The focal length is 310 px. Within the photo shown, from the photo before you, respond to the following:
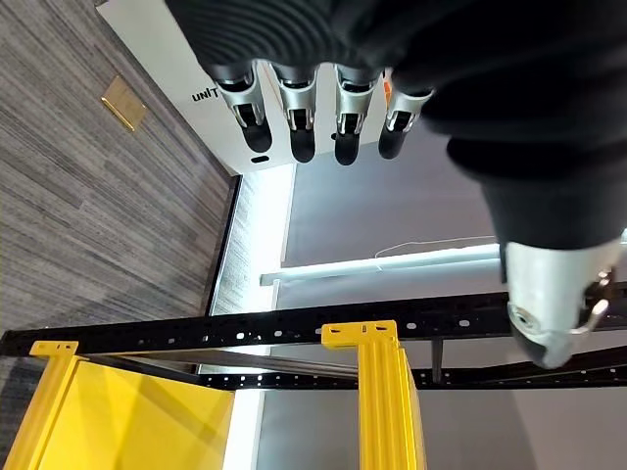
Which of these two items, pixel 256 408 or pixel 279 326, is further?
pixel 256 408

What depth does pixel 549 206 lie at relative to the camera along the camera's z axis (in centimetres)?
7.1

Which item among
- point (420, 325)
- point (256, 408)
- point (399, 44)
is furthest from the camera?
point (256, 408)

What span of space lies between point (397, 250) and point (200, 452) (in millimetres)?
929

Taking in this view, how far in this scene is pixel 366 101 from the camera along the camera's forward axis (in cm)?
15.3

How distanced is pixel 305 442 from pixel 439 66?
1121mm

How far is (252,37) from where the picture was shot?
0.069 metres

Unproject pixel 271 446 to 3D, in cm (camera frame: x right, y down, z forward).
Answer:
(-15.7, 62.9, 100.1)

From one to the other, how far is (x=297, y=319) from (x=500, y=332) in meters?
0.262

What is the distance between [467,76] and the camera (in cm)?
6.1

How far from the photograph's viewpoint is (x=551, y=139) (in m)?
0.060

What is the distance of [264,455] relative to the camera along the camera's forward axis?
0.993 meters

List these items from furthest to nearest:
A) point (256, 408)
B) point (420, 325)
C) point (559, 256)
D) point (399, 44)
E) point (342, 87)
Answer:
point (256, 408) → point (420, 325) → point (342, 87) → point (559, 256) → point (399, 44)

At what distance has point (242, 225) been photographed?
4.097 ft

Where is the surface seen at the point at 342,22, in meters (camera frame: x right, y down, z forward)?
(0.005, -0.047, 0.063)

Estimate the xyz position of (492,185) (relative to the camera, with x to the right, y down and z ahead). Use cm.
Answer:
(4.2, -1.6, 7.4)

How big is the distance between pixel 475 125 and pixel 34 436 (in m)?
0.611

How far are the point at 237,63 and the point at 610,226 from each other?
100mm

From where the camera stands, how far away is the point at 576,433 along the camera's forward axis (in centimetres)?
79.7

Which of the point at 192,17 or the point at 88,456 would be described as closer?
the point at 192,17

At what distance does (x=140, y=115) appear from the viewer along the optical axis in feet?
3.099

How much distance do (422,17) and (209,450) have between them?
34.90 inches

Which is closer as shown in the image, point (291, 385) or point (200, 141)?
point (291, 385)
